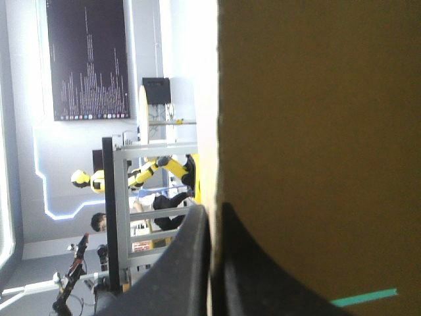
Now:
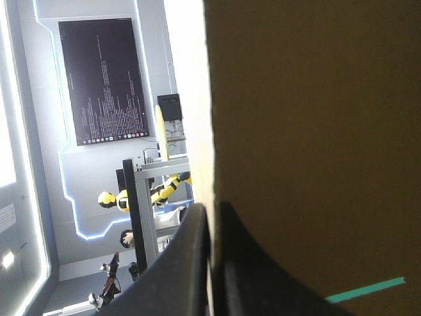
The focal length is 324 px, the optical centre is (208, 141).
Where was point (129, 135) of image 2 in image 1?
[109, 116]
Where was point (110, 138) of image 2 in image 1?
[89, 116]
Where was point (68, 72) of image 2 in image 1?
[51, 43]
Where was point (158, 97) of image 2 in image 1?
[144, 79]
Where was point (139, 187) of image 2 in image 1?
[117, 168]
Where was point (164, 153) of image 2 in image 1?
[145, 137]
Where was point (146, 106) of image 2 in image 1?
[129, 87]
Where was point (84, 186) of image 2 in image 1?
[57, 163]
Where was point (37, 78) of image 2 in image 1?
[17, 46]
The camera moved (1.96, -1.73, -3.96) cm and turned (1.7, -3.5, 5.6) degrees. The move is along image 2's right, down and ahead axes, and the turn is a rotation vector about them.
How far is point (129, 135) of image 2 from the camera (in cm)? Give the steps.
Same point in image 1: (109, 116)
Lens distortion: small
Without the rotation = (109, 116) rotated by (-1.7, 3.5, -5.6) degrees = (129, 135)
Parallax in x = 129 - 129 = 0 px, too small to triangulate
Estimated depth ~ 562.4 cm
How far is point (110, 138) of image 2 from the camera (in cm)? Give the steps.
Same point in image 1: (89, 116)
Lens distortion: small
Without the rotation = (89, 116) rotated by (-1.7, 3.5, -5.6) degrees = (110, 137)
Parallax in y = 137 - 138 = -1 px, too small to triangulate
Estimated depth ~ 556.0 cm
